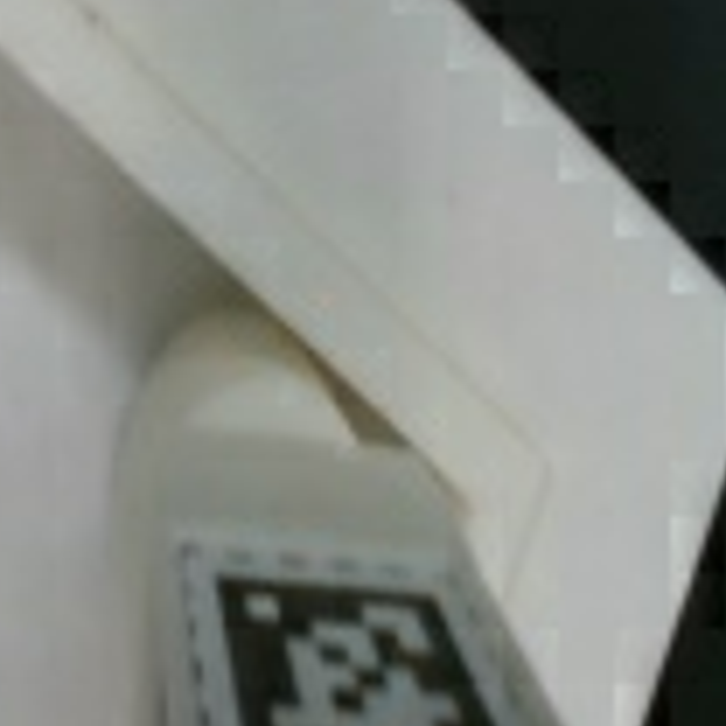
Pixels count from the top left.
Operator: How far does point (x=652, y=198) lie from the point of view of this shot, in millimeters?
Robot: About 165 millimeters.
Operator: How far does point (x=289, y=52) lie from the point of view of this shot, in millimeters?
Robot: About 122 millimeters.
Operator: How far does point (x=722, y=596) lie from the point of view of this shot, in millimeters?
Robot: About 176 millimeters.
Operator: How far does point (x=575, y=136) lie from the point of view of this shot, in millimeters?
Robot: About 132 millimeters.
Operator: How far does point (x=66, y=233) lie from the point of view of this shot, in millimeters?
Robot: About 143 millimeters.
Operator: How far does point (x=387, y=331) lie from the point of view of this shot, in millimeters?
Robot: About 129 millimeters.
